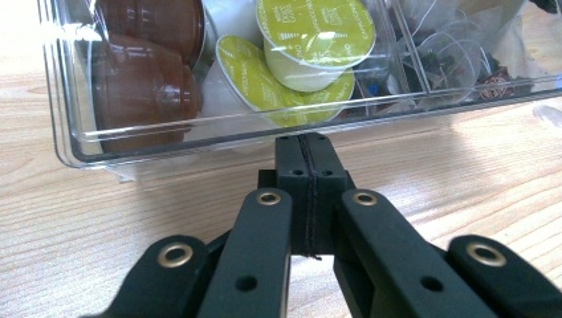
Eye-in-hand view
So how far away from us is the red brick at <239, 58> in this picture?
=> I'd need a view that shows the red brick, and this one doesn't.
How far is pixel <187, 114> located from the green-lidded coffee capsules at <312, 40>?
=> 5.8 cm
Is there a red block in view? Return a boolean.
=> false
